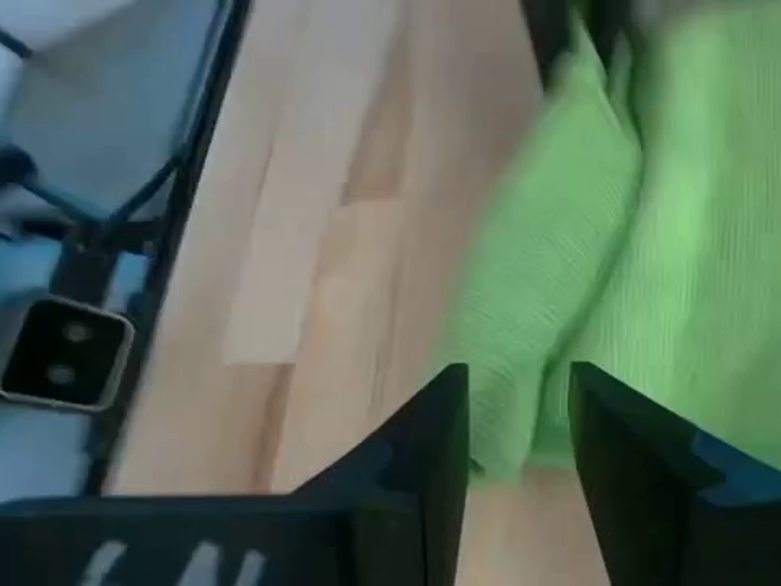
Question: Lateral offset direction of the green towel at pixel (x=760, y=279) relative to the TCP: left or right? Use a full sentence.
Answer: Relative to my fingers, the green towel at pixel (x=760, y=279) is on my right.

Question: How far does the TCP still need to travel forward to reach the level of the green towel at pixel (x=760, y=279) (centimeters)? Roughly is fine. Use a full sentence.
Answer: In the pointing direction, the distance still to close between the jaws and the green towel at pixel (x=760, y=279) is 4 cm.

